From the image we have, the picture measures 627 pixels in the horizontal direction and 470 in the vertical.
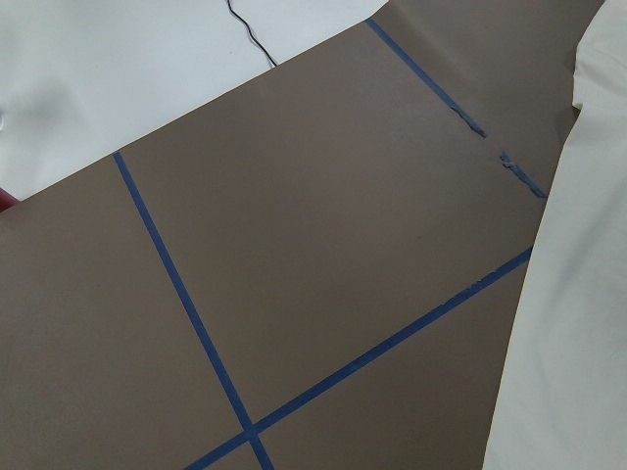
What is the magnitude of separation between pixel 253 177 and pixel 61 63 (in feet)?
1.760

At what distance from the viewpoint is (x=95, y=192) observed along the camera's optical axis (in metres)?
0.582

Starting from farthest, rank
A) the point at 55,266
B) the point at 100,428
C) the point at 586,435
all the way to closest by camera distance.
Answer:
1. the point at 55,266
2. the point at 100,428
3. the point at 586,435

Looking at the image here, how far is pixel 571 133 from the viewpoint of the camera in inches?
21.40

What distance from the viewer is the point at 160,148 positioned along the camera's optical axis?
1.969 ft

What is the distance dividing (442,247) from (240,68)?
49.2 centimetres

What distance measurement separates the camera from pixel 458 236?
1.663ft

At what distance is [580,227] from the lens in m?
0.495

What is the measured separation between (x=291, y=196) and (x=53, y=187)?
315 mm

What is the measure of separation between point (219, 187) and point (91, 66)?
0.462m

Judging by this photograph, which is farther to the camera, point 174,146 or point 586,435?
point 174,146

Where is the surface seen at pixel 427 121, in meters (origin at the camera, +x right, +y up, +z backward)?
(0.143, 0.146, -0.574)

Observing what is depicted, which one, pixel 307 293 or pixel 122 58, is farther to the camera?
pixel 122 58

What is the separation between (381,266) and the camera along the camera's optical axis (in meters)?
0.502

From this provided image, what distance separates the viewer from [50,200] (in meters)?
0.585

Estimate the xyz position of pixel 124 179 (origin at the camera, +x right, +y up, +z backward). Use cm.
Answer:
(-24.3, 7.5, -58.6)

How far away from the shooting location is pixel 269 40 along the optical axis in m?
0.805

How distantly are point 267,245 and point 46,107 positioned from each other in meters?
0.547

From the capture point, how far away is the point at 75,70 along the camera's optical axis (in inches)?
32.50

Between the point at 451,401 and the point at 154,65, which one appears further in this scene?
the point at 154,65

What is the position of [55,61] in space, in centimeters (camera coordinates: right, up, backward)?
(-47.9, 32.7, -84.1)

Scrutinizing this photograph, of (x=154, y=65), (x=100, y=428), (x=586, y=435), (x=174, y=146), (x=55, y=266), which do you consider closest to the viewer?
(x=586, y=435)

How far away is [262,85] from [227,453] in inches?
18.02
